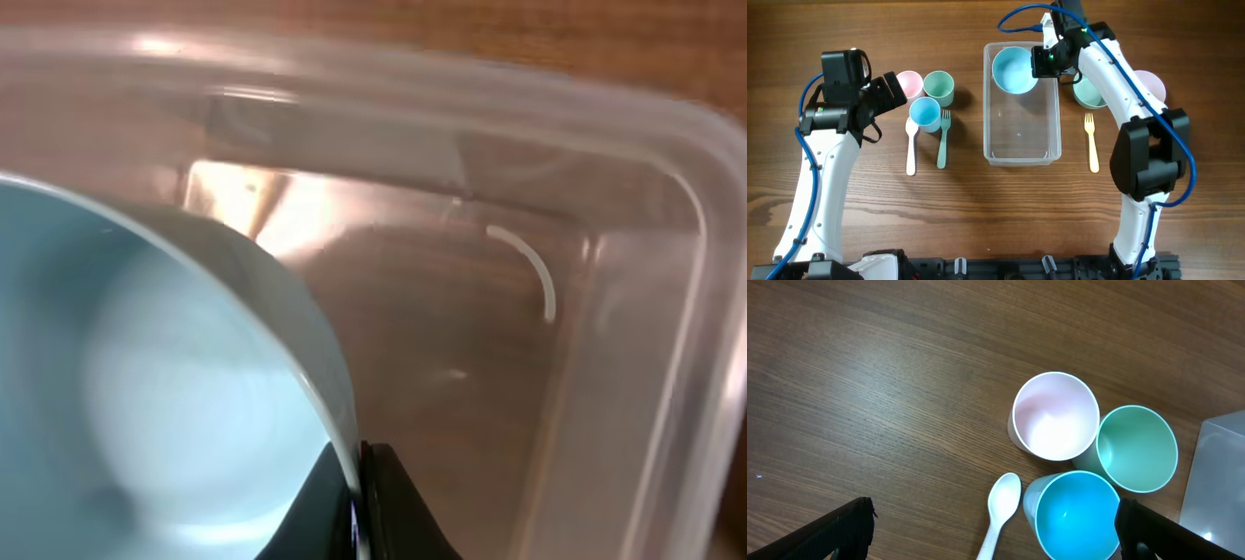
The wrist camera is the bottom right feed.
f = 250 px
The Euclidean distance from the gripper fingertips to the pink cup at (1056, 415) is 0.20 meters.
